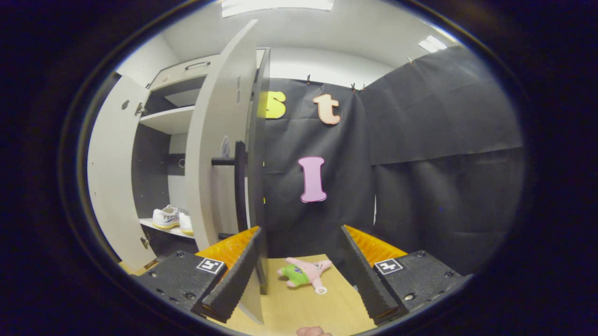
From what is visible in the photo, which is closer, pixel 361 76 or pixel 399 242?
pixel 399 242

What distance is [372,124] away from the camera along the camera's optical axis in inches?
37.61

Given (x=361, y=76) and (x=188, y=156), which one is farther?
(x=361, y=76)

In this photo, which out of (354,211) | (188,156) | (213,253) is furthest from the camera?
(354,211)

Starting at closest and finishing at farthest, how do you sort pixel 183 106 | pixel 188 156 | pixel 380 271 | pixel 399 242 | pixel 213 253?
1. pixel 380 271
2. pixel 213 253
3. pixel 188 156
4. pixel 183 106
5. pixel 399 242

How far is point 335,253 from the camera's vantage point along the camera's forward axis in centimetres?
91.7

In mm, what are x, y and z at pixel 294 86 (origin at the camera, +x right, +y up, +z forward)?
(-52, 763, 993)

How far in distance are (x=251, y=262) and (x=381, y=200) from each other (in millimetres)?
987

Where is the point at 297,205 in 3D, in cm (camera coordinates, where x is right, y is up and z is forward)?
(-1.8, -23.6, 91.0)

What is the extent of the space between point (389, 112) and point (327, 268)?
1.113m

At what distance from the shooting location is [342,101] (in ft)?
3.387

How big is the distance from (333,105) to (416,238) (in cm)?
115.5

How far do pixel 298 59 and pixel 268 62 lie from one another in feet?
3.170

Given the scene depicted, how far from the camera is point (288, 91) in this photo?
3.218ft

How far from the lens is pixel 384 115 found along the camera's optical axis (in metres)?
0.824

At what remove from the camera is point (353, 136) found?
1.010 meters

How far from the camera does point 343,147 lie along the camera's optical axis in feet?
3.257

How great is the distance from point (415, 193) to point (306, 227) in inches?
27.54

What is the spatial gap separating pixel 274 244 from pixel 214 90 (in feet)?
3.218

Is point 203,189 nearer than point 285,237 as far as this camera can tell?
Yes

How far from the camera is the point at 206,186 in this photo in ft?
0.404

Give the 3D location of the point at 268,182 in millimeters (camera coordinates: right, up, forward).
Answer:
(-200, -77, 905)

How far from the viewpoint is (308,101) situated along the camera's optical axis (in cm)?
99.1
